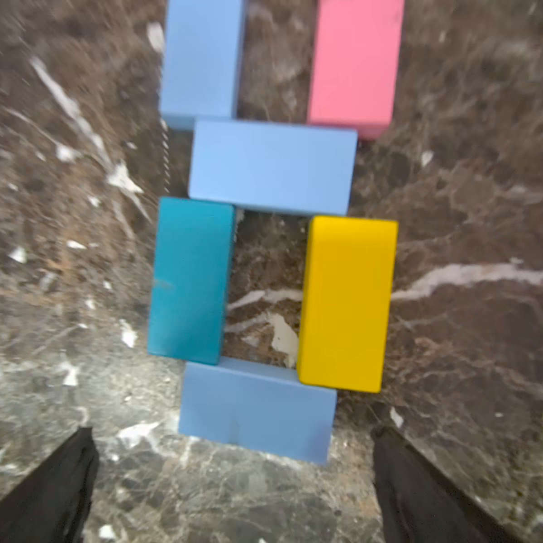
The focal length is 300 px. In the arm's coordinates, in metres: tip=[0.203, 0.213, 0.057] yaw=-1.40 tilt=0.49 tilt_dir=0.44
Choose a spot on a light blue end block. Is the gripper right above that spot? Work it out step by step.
Light blue end block: pixel (255, 413)
Spot straight below the gripper: (243, 407)
Offset right in the image ≈ 0.005 m
Offset up in the image ≈ -0.002 m
Image right, in the arm's axes = (cos(yaw), sin(yaw)) = (cos(-1.40), sin(-1.40)) = (0.170, -0.985)
Image up, in the arm's axes = (-sin(yaw), cos(yaw)) = (0.985, 0.170)
Move = offset right · image right + offset up · image up = 0.005 · (0.170, -0.985) + (-0.002) · (0.985, 0.170) = (-0.001, -0.005) m
New position = tip + move = (0.203, 0.213) + (-0.001, -0.005) = (0.202, 0.208) m
Length of the move = √((-0.001)² + (-0.005)²) = 0.005 m
Lined up (within 0.02 m)? 0.005 < 0.02, so yes
